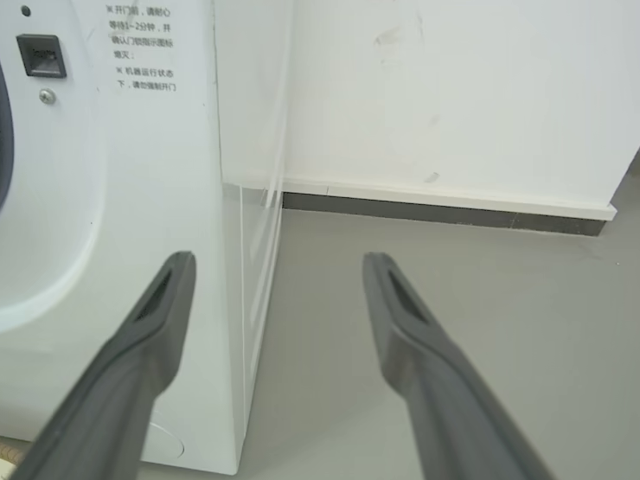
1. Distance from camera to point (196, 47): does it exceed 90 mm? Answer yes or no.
Yes.
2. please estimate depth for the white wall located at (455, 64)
760 mm.
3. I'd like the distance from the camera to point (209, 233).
257 mm.
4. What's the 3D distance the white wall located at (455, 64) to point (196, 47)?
672 mm.
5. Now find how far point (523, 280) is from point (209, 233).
737 mm.
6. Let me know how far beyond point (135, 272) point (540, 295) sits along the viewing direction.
528 mm.
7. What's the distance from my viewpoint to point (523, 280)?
840 mm.
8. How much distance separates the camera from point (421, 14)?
715 mm.
